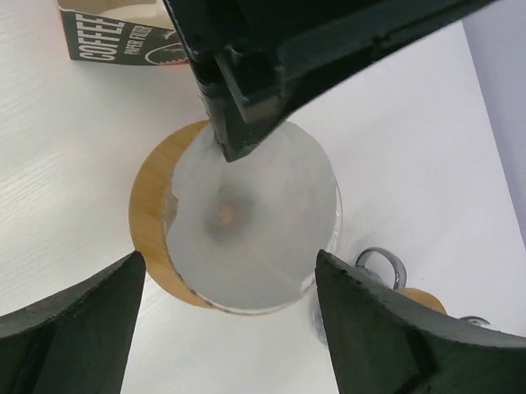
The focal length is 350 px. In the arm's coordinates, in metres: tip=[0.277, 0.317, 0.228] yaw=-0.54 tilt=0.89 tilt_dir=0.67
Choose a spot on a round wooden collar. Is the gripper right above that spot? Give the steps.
Round wooden collar: at (152, 183)
Spot straight below the gripper: (209, 251)
Gap right in the image: about -0.019 m
Gap up in the image: about 0.034 m
Image right, in the arm's axes = (cos(yaw), sin(yaw)) = (cos(-0.54), sin(-0.54)) = (0.858, -0.514)
Image up, in the arm's axes = (-sin(yaw), cos(yaw)) = (0.514, 0.858)
Move = gap right * image right + gap up * image up = -0.019 * (0.858, -0.514) + 0.034 * (0.514, 0.858) = (0.001, 0.039) m
New position = tip + move = (0.277, 0.317) + (0.001, 0.039) = (0.278, 0.356) m
Distance to move = sqrt(0.001^2 + 0.039^2) = 0.039 m
Lined up (within 0.02 m)? 0.039 >= 0.02, so no
